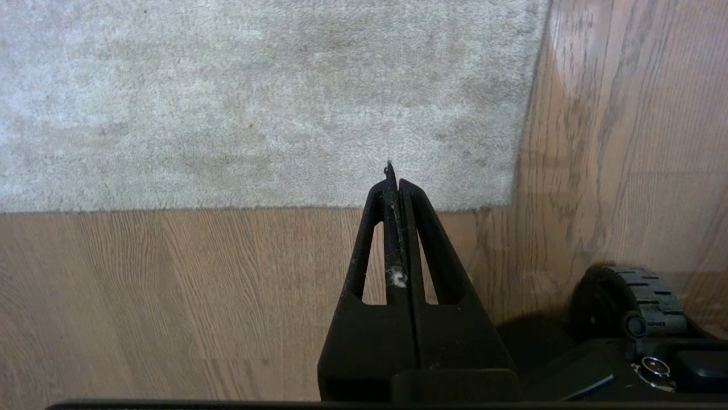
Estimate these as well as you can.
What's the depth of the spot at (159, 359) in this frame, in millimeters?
approx. 627 mm

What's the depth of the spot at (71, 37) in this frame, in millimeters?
approx. 416 mm

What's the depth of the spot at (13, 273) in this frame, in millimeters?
approx. 566 mm

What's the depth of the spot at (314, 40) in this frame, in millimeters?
approx. 414 mm

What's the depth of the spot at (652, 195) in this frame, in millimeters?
approx. 497 mm

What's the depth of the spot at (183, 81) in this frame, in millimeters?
approx. 433 mm

